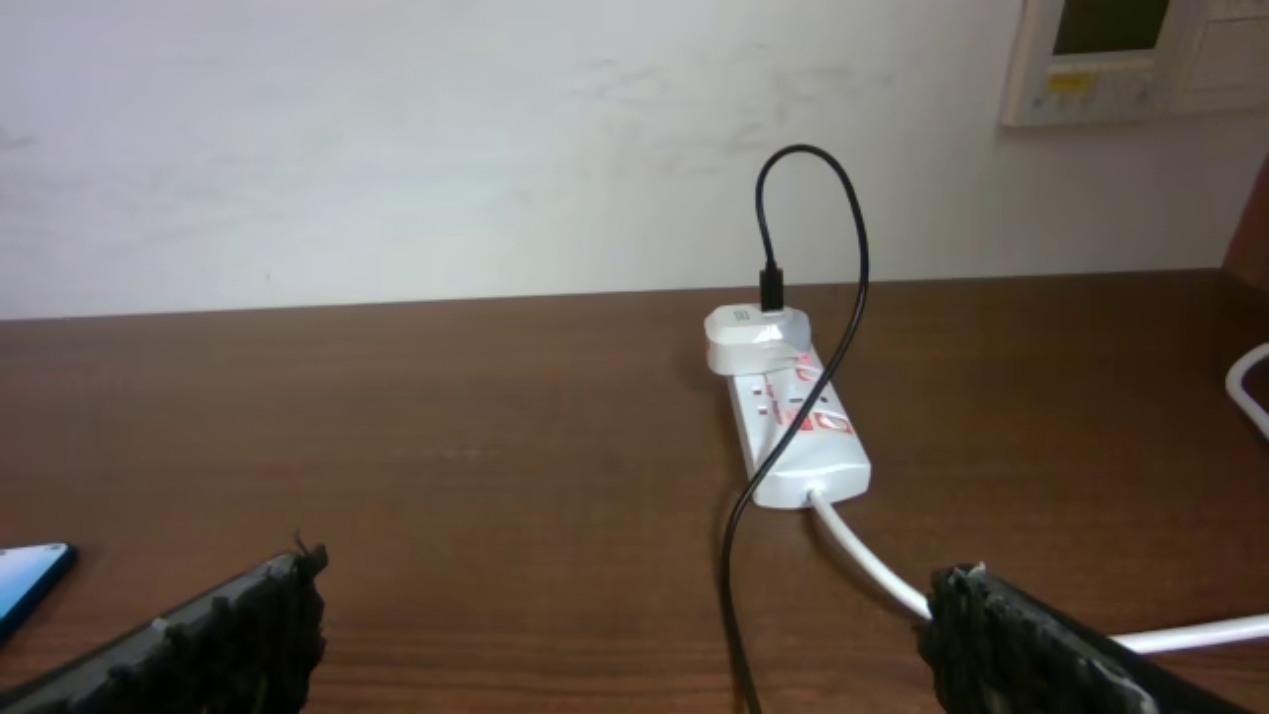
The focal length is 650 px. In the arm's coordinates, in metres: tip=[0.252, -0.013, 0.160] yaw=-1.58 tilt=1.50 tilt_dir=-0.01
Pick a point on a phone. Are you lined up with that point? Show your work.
Phone: pixel (36, 564)
Where the gripper would land if lowered straight down: below the image
Error right in the image ~ -0.324 m
Error up in the image ~ 0.175 m
Image right, in the arm's axes = (cos(yaw), sin(yaw)) = (cos(-1.58), sin(-1.58)) = (-0.009, -1.000)
Image up, in the arm's axes = (-sin(yaw), cos(yaw)) = (1.000, -0.009)
Move = error right * image right + error up * image up = -0.324 * (-0.009, -1.000) + 0.175 * (1.000, -0.009) = (0.178, 0.322) m
New position = tip + move = (0.252, -0.013) + (0.178, 0.322) = (0.430, 0.309) m
Length of the move = sqrt(0.178**2 + 0.322**2) = 0.368 m
Lined up (within 0.02 m)? 0.368 >= 0.02, so no
